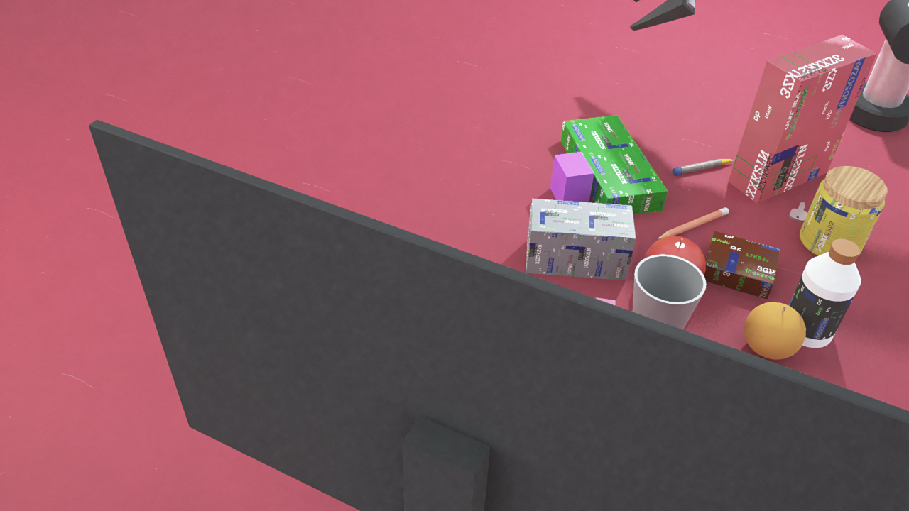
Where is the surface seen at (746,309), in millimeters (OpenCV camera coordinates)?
(373, 69, 1048)

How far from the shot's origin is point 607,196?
1148 millimetres

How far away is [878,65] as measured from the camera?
131.8 cm

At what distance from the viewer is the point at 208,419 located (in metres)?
0.75

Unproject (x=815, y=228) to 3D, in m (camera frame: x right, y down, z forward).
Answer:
(0.485, -0.037, 1.103)

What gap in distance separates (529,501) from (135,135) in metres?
0.37

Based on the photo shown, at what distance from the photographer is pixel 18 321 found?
3.287 ft

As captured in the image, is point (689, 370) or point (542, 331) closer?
point (689, 370)

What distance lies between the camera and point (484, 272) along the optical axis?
1.498 ft

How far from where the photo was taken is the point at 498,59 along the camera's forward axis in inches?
58.64

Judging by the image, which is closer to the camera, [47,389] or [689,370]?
[689,370]

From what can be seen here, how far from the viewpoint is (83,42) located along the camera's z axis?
4.917 ft

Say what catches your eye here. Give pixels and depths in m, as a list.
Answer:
- pen (695, 223): 1.156 m
- box (799, 116): 1.117 m

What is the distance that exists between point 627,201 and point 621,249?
0.449 feet

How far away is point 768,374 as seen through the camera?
408 mm

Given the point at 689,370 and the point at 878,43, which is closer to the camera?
the point at 689,370

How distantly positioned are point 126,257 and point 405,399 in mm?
657

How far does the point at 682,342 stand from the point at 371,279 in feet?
0.63
